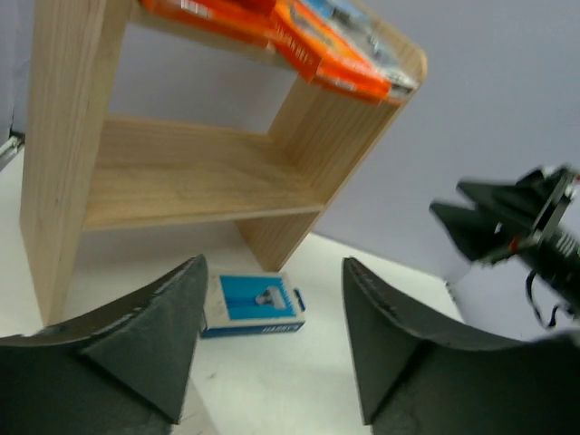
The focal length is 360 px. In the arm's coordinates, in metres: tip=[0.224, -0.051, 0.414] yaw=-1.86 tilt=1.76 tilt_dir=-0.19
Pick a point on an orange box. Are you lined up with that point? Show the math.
Orange box: pixel (227, 17)
Spot straight below the gripper: below the picture
Error right in the picture ~ -0.066 m
Error up in the picture ~ 0.171 m
Picture right, in the arm's axes = (cos(yaw), sin(yaw)) = (cos(-1.86), sin(-1.86)) = (-0.285, -0.958)
Picture up, in the arm's axes = (-sin(yaw), cos(yaw)) = (0.958, -0.285)
Move = error right * picture right + error up * picture up = -0.066 * (-0.285, -0.958) + 0.171 * (0.958, -0.285) = (0.183, 0.014) m
Goal = tip + move = (0.224, -0.051) + (0.183, 0.014) = (0.407, -0.037) m
Length of the move = sqrt(0.183**2 + 0.014**2) = 0.184 m
Lined up (within 0.02 m)? 0.184 >= 0.02, so no
